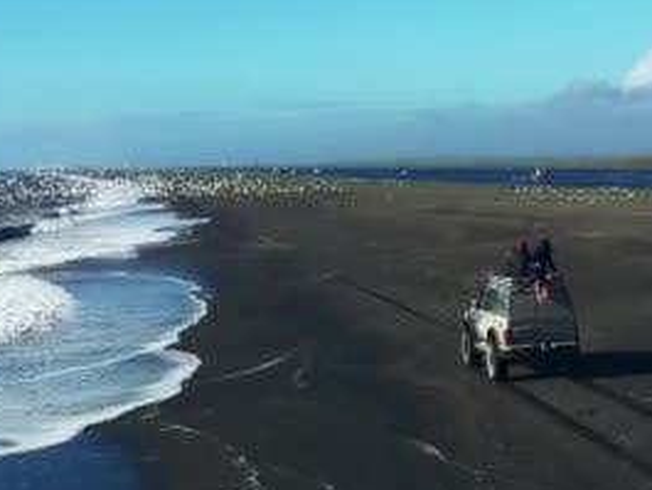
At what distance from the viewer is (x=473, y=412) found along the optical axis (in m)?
18.1

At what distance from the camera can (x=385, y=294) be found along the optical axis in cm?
3421

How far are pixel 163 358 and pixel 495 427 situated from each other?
9498 mm

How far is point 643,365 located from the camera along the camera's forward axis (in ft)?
69.6

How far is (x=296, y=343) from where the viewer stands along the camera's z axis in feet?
84.7

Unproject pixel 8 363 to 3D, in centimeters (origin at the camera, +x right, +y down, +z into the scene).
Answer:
(-662, 246, 2422)

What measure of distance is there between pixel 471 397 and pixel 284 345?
23.5 feet

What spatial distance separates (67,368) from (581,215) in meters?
47.1

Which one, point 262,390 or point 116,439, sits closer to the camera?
point 116,439

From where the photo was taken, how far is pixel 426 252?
47.3 meters

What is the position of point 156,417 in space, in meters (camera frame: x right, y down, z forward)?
(-2.70, 2.74, 18.54)

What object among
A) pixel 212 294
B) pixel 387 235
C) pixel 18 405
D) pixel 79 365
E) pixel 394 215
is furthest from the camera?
pixel 394 215

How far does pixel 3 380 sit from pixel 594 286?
17.7m

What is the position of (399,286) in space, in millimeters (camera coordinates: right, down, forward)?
(2232, 1274, 35770)

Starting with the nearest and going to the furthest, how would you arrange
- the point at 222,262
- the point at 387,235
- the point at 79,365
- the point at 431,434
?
the point at 431,434 < the point at 79,365 < the point at 222,262 < the point at 387,235

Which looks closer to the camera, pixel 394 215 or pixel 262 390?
pixel 262 390

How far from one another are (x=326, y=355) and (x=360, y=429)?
22.3 feet

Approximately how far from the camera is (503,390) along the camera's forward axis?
1968 cm

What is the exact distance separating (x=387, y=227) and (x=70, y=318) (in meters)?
33.3

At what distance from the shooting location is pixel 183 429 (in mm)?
17640

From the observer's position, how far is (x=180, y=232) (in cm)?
6591

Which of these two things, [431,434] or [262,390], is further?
[262,390]

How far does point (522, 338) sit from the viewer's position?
65.2ft
